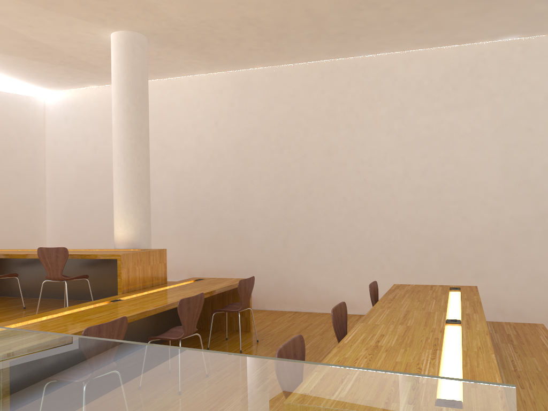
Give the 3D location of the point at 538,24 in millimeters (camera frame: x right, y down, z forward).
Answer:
(2925, -2001, 5257)

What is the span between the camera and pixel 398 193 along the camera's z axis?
6089mm

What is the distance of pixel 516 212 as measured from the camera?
5592mm

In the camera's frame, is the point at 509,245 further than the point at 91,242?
No

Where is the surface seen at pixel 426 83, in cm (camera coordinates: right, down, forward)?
(192, -154, 599)

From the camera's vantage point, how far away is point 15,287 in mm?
6026

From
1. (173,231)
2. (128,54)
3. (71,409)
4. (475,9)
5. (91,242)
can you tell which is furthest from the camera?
(91,242)

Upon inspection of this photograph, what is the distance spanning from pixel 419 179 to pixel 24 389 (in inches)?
195

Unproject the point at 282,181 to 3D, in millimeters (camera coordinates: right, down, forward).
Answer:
(117, -335, 6671)

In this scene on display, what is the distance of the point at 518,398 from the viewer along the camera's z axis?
2508 mm

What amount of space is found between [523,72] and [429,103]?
1.09 metres

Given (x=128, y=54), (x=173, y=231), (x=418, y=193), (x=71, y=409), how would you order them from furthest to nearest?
(x=173, y=231)
(x=418, y=193)
(x=128, y=54)
(x=71, y=409)

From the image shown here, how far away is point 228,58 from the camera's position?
6.50 m

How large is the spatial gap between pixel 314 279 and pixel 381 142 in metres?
2.04

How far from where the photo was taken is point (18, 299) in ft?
19.1

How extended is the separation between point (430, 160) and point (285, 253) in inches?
90.0

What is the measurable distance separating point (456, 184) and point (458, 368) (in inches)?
161

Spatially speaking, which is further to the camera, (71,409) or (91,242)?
(91,242)

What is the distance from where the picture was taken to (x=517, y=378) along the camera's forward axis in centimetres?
282

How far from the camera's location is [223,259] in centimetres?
698

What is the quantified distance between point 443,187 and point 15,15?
17.4ft

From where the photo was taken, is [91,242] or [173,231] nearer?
[173,231]

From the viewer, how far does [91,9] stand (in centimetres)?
506
